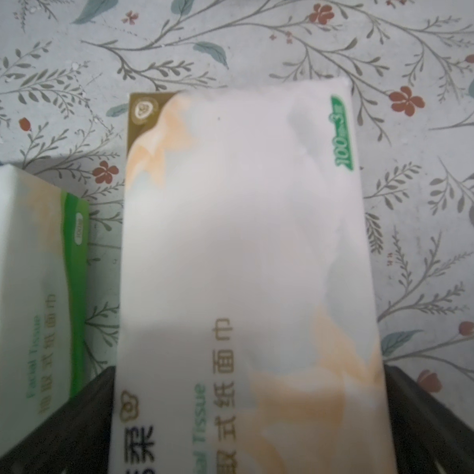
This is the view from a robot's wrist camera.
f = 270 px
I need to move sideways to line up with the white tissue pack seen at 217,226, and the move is 1.3 cm left.
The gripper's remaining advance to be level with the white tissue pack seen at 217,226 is 2.0 cm.
